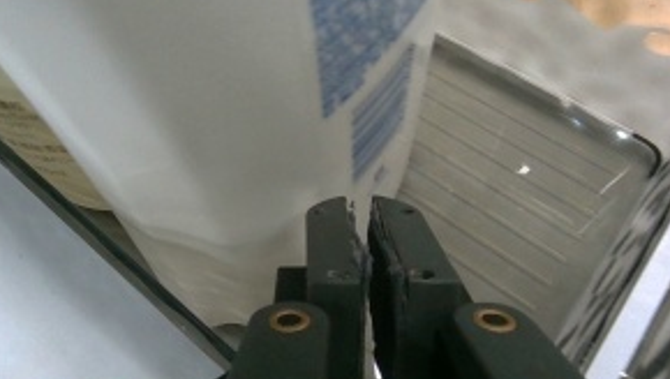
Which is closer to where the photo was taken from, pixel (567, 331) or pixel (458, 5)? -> Pixel (567, 331) is in front.
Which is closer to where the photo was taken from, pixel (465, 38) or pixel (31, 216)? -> Pixel (31, 216) is in front.
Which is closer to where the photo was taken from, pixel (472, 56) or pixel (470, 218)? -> Pixel (470, 218) is in front.
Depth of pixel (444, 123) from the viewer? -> Maybe 19.1 cm.
